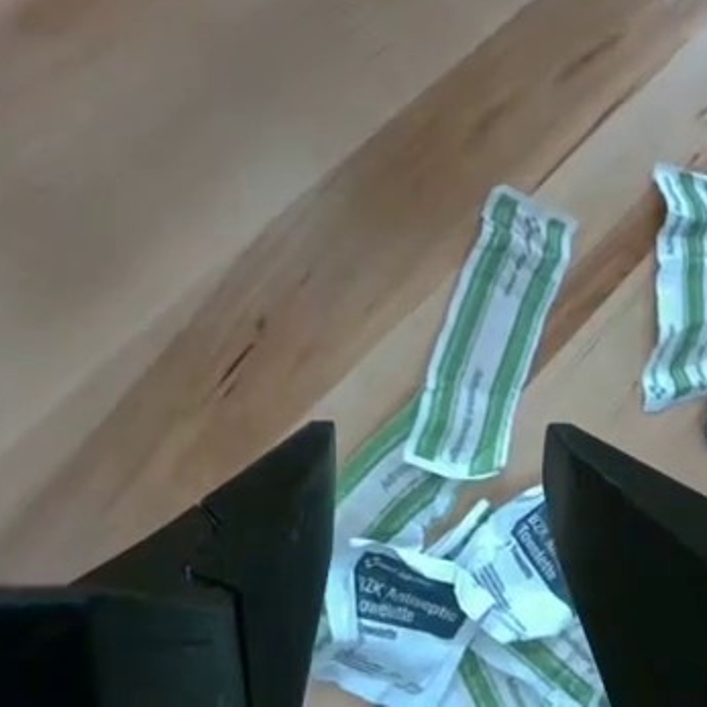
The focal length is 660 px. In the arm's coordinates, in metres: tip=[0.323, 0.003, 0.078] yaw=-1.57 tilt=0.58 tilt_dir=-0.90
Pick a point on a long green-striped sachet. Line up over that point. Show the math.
Long green-striped sachet: pixel (483, 331)
Where the gripper would land: (296, 418)
Gap right in the image ≈ 0.056 m
Gap up in the image ≈ 0.023 m
Image right, in the arm's axes = (cos(yaw), sin(yaw)) = (cos(-1.57), sin(-1.57)) = (0.001, -1.000)
Image up, in the arm's axes = (-sin(yaw), cos(yaw)) = (1.000, 0.001)
Move = gap right · image right + gap up · image up = 0.056 · (0.001, -1.000) + 0.023 · (1.000, 0.001) = (0.023, -0.056) m
Target = tip + move = (0.323, 0.003) + (0.023, -0.056) = (0.346, -0.053) m
Distance to move = √(0.023² + (-0.056)²) = 0.061 m
Lined up to begin with (within 0.02 m)? 0.061 ≥ 0.02, so no
